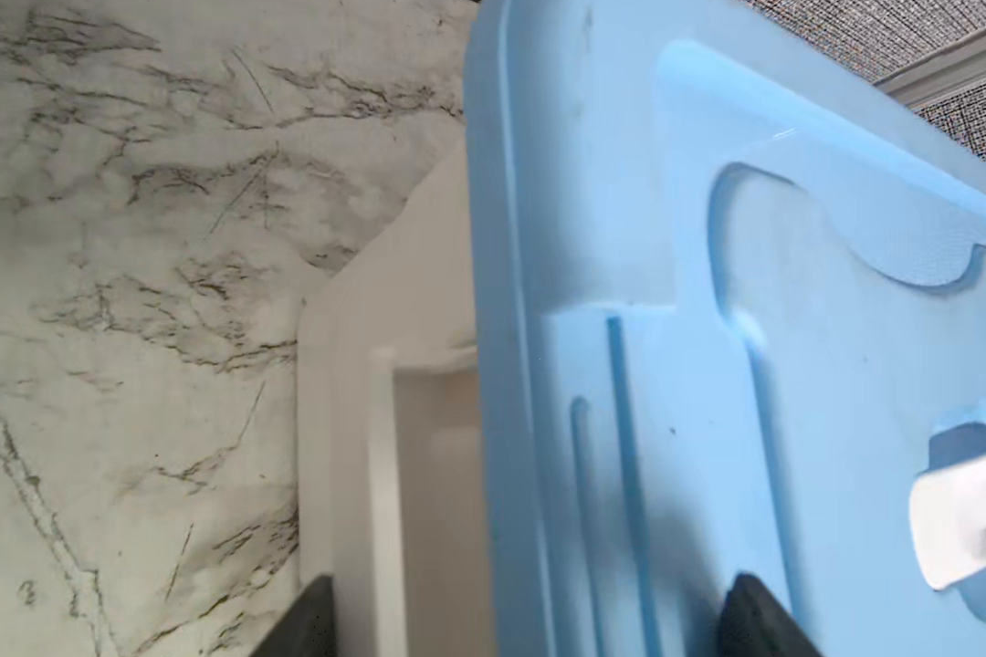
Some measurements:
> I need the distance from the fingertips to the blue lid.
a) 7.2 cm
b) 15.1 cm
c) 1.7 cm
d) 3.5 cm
a
